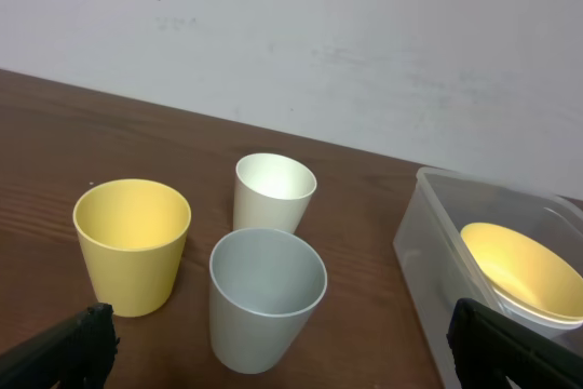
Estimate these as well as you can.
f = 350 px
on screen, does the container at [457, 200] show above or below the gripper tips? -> Above.
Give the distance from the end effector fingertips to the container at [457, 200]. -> ~34.6 centimetres.
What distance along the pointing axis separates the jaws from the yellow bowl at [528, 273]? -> ~21.4 centimetres.
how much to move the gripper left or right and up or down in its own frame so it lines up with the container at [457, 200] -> 19.7 centimetres right, then 9.9 centimetres down.
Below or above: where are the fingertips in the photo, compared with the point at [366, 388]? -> Above.
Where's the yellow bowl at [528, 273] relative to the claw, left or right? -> Right.
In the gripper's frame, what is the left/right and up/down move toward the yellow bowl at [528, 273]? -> 25.9 centimetres right, then 15.7 centimetres down.
